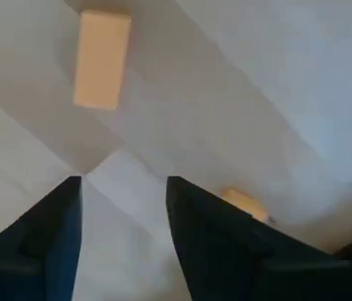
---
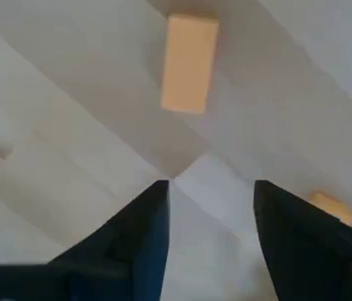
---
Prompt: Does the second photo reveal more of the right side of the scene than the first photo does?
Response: no

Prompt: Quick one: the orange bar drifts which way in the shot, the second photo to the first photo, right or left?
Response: left

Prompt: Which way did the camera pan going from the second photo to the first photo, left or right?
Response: right

